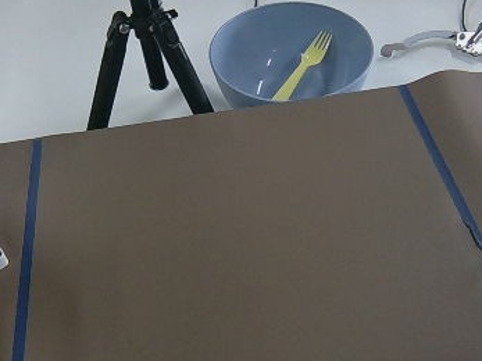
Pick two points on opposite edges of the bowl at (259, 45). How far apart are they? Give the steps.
Real size ≈ 19.6 cm
Opposite edges: (210, 61), (371, 40)
Apparent size = √((371 - 210)² + (61 - 40)²) = 162 px
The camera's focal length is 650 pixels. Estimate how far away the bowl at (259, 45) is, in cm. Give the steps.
Distance from the camera = focal length · real size / apparent size = 650 · 19.6 / 162 = 78.6 cm
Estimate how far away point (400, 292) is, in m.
0.539
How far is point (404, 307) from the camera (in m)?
0.530
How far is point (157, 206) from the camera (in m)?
0.612
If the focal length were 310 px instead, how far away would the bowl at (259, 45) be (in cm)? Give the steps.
Distance from the camera = focal length · real size / apparent size = 310 · 19.6 / 162 = 37.5 cm
